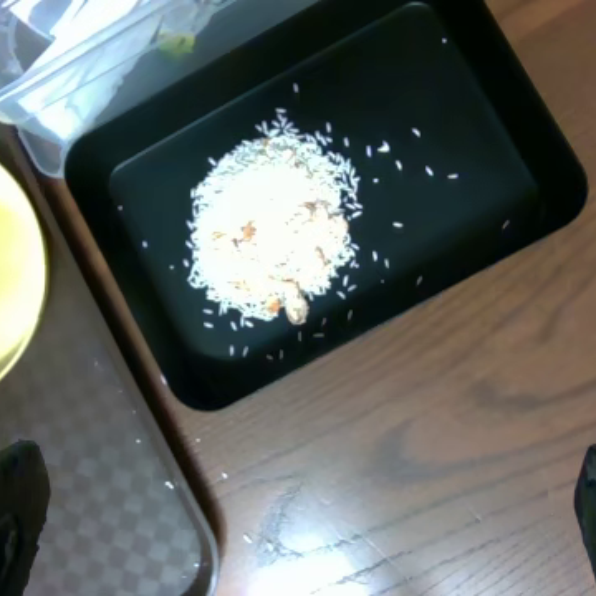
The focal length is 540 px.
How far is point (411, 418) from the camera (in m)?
0.343
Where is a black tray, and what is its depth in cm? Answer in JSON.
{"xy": [399, 67], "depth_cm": 35.1}
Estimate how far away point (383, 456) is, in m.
0.343
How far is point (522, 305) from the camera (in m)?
0.340
